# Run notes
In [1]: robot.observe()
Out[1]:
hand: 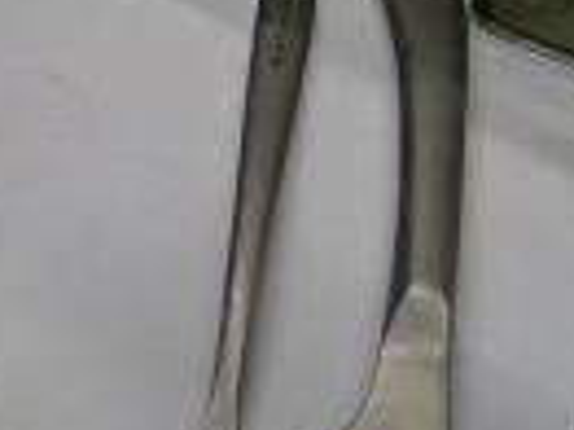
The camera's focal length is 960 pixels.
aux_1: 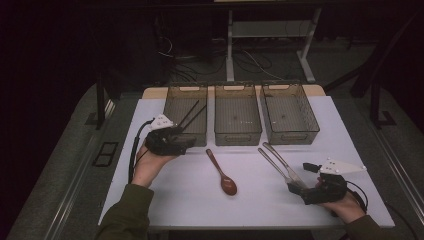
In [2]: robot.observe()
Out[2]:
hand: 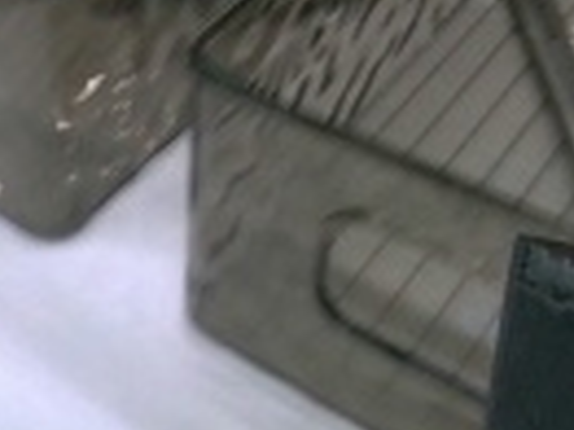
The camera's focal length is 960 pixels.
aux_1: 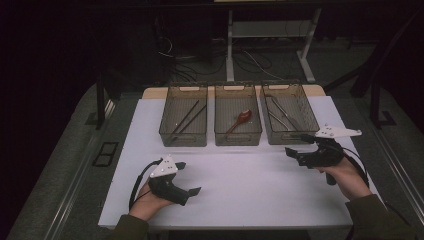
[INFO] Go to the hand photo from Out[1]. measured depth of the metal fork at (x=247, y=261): 7.0 inches.
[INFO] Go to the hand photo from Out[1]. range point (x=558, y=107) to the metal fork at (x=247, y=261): 3.0 inches.
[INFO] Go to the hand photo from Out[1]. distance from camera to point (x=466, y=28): 8.9 inches.
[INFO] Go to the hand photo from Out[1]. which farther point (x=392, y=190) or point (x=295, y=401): Point (x=392, y=190).
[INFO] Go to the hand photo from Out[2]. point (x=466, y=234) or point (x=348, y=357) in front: Point (x=466, y=234).
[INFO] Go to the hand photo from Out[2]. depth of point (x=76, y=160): 8.7 inches.
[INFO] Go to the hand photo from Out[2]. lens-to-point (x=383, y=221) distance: 6.6 inches.
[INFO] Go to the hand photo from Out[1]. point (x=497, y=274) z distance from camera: 7.1 inches.
